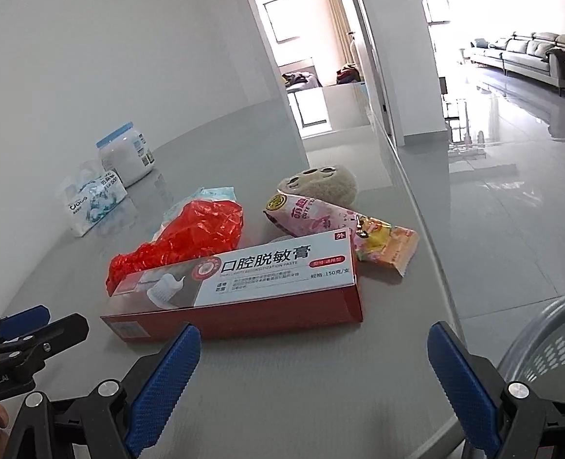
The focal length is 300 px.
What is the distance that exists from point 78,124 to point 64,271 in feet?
1.894

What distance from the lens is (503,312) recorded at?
0.804 meters

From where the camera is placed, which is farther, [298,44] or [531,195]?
[298,44]

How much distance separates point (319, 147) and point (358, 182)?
16.0 cm

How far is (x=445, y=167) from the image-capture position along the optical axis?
1714 mm

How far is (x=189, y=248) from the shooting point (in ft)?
0.810

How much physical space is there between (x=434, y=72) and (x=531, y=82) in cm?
322.6

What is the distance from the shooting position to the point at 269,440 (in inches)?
5.01

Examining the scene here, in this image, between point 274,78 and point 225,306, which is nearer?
point 225,306

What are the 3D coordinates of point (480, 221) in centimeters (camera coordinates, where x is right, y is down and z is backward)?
(94.3, -5.3, -121.1)

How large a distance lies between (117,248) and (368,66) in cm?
252.7

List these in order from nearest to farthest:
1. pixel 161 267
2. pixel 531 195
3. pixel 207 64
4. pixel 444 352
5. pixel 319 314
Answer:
pixel 444 352 < pixel 319 314 < pixel 161 267 < pixel 531 195 < pixel 207 64

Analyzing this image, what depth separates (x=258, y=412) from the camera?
0.470 ft

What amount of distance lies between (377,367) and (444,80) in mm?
3168

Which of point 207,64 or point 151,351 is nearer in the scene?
point 151,351

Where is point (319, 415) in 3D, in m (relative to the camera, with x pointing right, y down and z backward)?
(0.017, 0.095, -0.132)

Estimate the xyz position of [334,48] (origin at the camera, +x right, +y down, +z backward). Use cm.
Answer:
(89.7, -352.1, -498.6)

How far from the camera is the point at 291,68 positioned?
519.3cm

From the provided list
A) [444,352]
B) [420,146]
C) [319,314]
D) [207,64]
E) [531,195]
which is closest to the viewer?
[444,352]

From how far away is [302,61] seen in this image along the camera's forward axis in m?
5.088

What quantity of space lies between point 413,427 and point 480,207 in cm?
152.7

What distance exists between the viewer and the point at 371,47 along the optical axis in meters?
1.926

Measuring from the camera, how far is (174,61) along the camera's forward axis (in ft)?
4.413
